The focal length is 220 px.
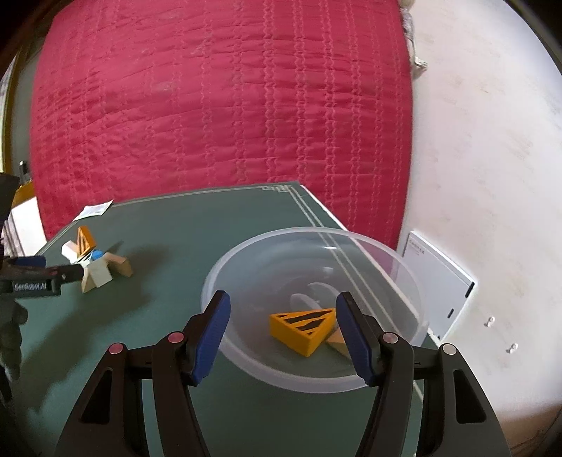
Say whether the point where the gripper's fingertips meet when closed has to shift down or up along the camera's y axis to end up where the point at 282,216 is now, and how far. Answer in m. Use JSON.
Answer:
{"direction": "up", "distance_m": 0.084}

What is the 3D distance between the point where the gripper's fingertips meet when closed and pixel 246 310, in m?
0.102

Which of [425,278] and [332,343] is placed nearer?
[332,343]

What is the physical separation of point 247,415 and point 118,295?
22.4 cm

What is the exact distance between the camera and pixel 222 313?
10.1cm

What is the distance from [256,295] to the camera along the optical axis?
9.33 inches

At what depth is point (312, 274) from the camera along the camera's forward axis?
27.0cm

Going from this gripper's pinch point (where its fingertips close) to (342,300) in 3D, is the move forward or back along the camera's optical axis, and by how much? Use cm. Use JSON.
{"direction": "back", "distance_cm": 2.6}

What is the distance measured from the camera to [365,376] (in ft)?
0.204

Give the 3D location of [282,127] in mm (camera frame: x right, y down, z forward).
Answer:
(2, -356, 630)

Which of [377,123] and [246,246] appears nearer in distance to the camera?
[246,246]

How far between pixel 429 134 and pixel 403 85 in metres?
0.223

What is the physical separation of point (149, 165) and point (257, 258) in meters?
0.580

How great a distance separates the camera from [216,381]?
14.5cm

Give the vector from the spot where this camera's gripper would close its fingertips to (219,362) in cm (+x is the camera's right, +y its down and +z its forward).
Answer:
(-5.6, 7.0, 3.3)

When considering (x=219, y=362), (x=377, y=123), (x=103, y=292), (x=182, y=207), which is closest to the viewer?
(x=219, y=362)

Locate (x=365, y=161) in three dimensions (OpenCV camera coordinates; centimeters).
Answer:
(30.6, -28.5, 72.2)

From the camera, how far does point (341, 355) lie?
16.8cm

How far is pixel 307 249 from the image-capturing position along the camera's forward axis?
0.998 feet

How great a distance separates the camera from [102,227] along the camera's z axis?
16.22 inches

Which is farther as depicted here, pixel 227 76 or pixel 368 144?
pixel 368 144

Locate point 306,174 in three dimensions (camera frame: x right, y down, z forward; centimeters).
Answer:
(8.3, -22.0, 71.0)

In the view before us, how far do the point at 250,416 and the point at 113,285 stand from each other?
25.6cm

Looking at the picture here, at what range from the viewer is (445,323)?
617mm

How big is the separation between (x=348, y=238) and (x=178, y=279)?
0.238 metres

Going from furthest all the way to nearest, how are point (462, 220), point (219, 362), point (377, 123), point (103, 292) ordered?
point (377, 123) → point (462, 220) → point (103, 292) → point (219, 362)

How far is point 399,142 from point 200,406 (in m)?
0.943
